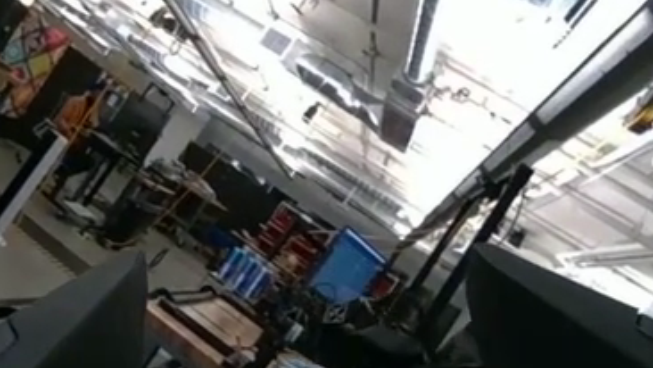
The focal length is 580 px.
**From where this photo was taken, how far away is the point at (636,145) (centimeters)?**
393.0 cm

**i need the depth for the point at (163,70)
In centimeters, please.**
558.5 cm

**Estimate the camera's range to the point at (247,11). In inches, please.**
226.0 in

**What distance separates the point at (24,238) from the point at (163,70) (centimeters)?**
211.1 cm

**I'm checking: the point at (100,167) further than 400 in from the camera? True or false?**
false

